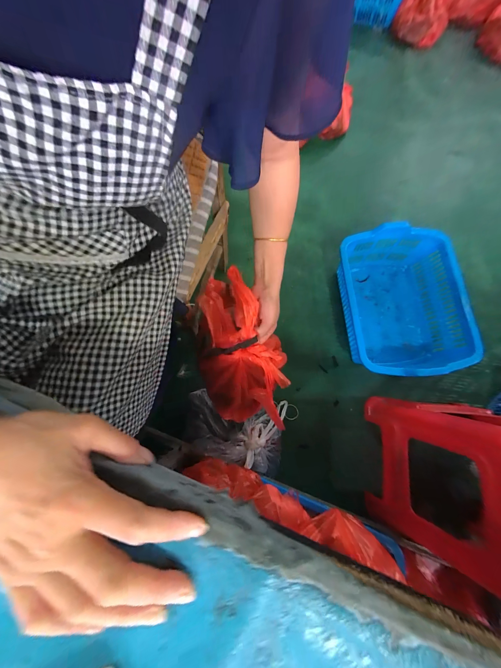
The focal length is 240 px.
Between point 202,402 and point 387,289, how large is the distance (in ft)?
2.903

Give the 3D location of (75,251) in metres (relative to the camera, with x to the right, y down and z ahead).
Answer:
(-0.214, -0.101, 0.293)

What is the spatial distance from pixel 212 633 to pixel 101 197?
1.077ft

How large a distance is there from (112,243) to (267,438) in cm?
69.0

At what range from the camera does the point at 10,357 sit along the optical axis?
29.9 cm

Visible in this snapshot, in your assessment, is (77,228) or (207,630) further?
(77,228)

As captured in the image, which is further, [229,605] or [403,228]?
[403,228]

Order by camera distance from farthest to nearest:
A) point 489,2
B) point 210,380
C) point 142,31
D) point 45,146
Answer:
1. point 489,2
2. point 210,380
3. point 45,146
4. point 142,31

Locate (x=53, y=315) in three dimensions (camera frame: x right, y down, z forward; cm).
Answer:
(-27.0, -2.5, 32.8)

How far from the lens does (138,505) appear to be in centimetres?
14.9

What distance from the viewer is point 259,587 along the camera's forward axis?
0.507ft

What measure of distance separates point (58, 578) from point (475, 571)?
796mm

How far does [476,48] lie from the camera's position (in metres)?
1.464

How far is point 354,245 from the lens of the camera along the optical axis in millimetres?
911

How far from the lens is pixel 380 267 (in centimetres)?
103.8

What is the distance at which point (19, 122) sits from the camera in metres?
0.152

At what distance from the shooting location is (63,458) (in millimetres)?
148

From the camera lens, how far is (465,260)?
3.693 feet

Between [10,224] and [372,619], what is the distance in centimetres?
45.0

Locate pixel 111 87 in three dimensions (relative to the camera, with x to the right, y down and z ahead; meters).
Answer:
(-0.086, -0.153, 0.149)

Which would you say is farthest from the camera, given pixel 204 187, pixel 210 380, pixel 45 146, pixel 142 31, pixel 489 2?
pixel 489 2

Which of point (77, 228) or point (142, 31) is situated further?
point (77, 228)

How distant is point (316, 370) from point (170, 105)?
0.895 m
